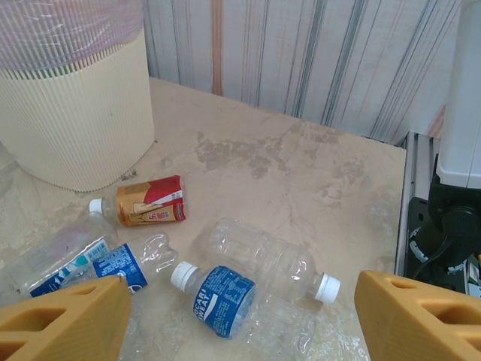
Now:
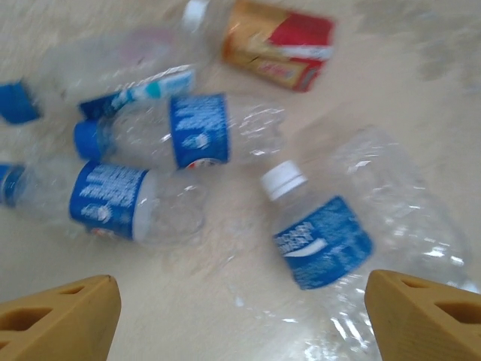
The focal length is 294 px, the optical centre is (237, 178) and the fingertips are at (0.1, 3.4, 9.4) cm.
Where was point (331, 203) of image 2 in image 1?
[214, 271]
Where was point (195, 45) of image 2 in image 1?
[102, 224]
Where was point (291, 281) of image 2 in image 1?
[219, 337]
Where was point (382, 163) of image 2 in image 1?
[233, 234]
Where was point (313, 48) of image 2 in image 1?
[172, 193]
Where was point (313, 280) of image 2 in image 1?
[224, 324]
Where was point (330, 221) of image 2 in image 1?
[216, 281]
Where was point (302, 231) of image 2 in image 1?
[202, 296]
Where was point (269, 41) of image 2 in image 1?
[145, 202]
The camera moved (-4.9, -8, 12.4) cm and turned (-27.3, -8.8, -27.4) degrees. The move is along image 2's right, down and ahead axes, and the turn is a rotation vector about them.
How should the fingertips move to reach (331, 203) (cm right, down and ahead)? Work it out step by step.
Same point in image 1: (214, 271)
Lens distortion: small
Corrected for the turn = (214, 271) rotated by (27.3, 8.8, 27.4) degrees = (252, 123)
Shift in y = 123 − 203 = -80 px
Pixels from centre = 123 − 178 = -55 px
Depth = (focal length × move down − pixels from centre × move ahead) / shift = (294 × (-8) − (-55) × 12.4) / (-80) = (-2352 − (-682)) / (-80) = -1670 / (-80) = 20.9 cm
Right of the camera = (x − centre x) × depth / focal length = (331 − 237) × 20.9 / 294 = 6.7 cm
Down from the camera = (y − centre y) × depth / focal length = (203 − 178) × 20.9 / 294 = 1.8 cm
Offset = (right, down, depth) − fingertips = (6.7, 1.8, 20.9) − (0.1, 3.4, 9.4) = (6.6, -1.6, 11.5) cm
If I closed now, would that point be between the fingertips? no
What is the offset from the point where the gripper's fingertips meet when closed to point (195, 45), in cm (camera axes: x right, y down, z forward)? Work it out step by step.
Same point in image 1: (102, 224)
Lens distortion: small, but the point shifts too little to triangulate reliably
Depth by eye ≈ 23.9 cm
Right of the camera = (x − centre x) × depth / focal length = (195 − 237) × 23.9 / 294 = -3.4 cm
Down from the camera = (y − centre y) × depth / focal length = (45 − 178) × 23.9 / 294 = -10.8 cm
Offset = (right, down, depth) − fingertips = (-3.4, -10.8, 23.9) − (0.1, 3.4, 9.4) = (-3.5, -14.2, 14.5) cm
If I closed now, would that point be between the fingertips? no
